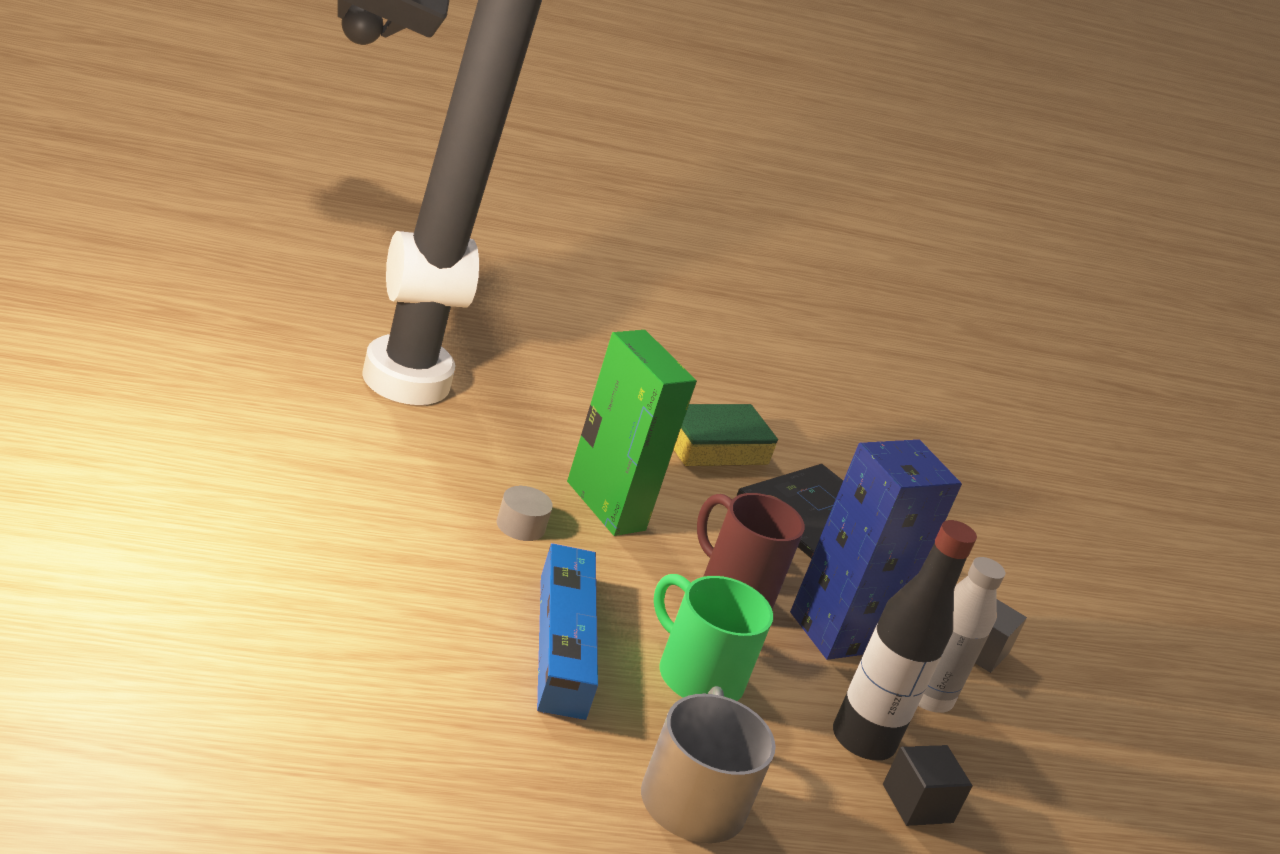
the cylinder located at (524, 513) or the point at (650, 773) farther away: The cylinder located at (524, 513).
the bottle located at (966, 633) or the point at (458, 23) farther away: The point at (458, 23).
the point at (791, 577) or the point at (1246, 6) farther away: The point at (1246, 6).
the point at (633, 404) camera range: 158 cm.
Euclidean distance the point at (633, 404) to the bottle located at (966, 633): 37 cm.
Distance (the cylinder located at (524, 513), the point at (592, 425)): 12 cm.
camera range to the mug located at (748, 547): 152 cm.
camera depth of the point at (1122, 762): 154 cm.
